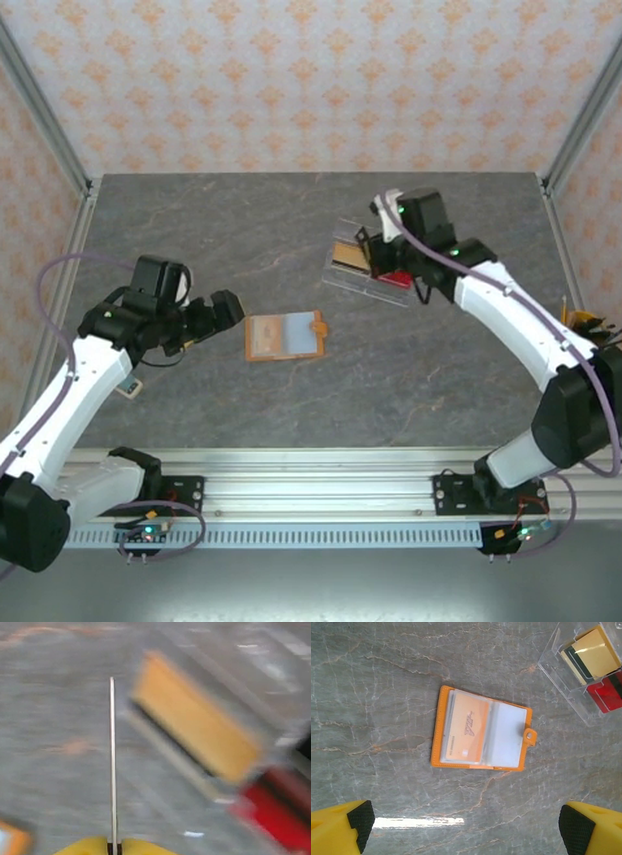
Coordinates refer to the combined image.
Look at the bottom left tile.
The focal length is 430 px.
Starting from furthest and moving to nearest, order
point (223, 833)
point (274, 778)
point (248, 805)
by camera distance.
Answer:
point (223, 833) > point (248, 805) > point (274, 778)

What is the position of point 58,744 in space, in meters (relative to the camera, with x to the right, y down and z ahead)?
(-0.073, 0.005, 0.320)

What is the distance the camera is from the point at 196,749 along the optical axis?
0.272m

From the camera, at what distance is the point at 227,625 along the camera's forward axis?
0.288 meters

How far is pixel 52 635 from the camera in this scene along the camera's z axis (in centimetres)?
34.7

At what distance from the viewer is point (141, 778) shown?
1.014ft

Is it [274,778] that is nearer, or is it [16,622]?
[274,778]

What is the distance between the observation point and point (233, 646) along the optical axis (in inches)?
10.80

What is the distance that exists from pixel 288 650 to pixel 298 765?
90 millimetres

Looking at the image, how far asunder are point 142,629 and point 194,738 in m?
0.122

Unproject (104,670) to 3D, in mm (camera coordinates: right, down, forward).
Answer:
(-41, -54, 336)

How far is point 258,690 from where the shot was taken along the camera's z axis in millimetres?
255

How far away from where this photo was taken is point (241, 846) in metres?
0.292

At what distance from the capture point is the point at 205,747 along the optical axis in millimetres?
265

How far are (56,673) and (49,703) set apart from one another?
1.01 inches

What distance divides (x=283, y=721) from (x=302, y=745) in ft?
0.072

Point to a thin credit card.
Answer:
(113, 757)

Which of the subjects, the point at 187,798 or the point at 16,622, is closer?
the point at 187,798
